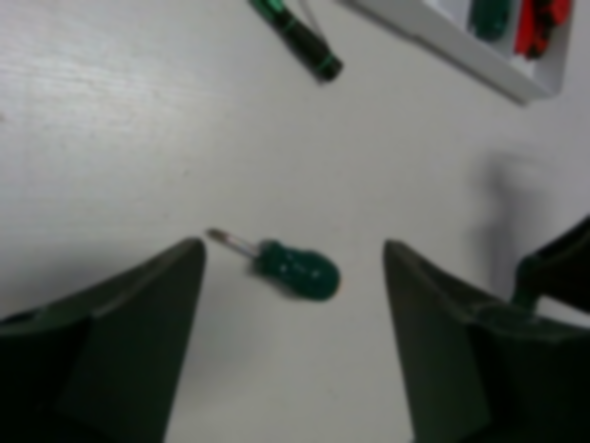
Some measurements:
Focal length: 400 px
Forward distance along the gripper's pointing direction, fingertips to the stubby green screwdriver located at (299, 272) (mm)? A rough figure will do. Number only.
50

